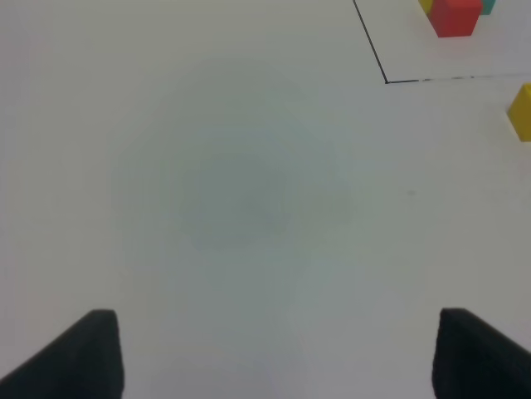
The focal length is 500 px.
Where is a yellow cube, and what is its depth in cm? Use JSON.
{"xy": [522, 110], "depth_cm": 49.0}
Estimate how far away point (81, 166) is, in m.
0.455
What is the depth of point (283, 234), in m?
0.416
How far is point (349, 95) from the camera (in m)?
0.522
